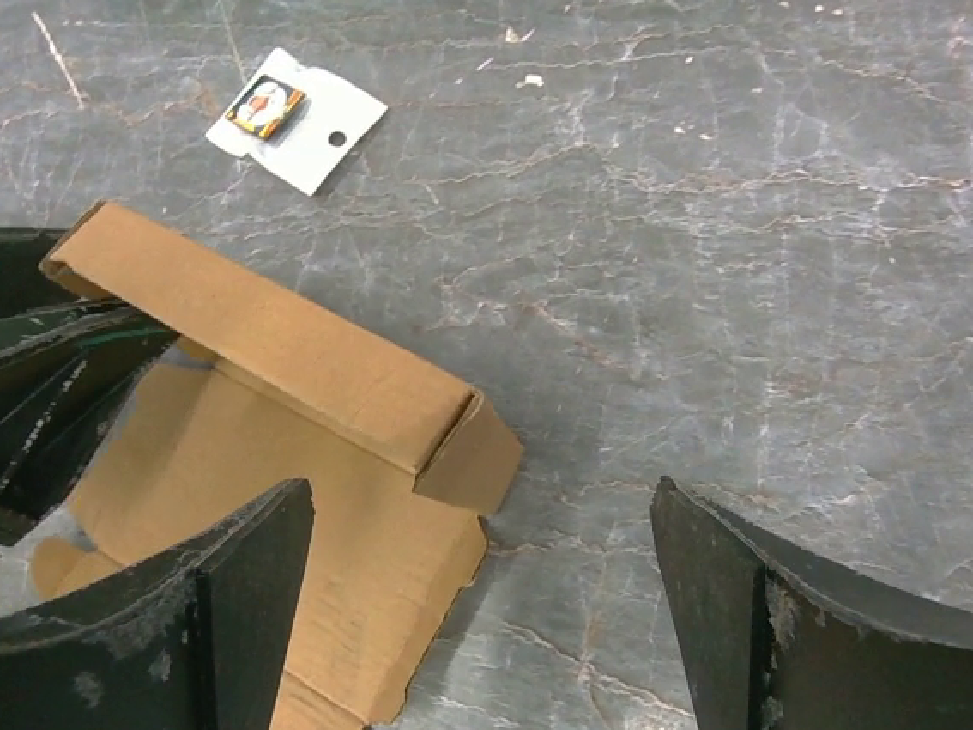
1. From the camera's view, if the gripper moved a little rightward, would the space between it and the small white card seen at <338, 112> get smaller or larger?
1. smaller
2. larger
2.
2. Bucketing x into two bins where bin 0 is the left half, which does the small white card seen at <338, 112> fall in, column 1 or column 0?
1. column 1
2. column 0
2.
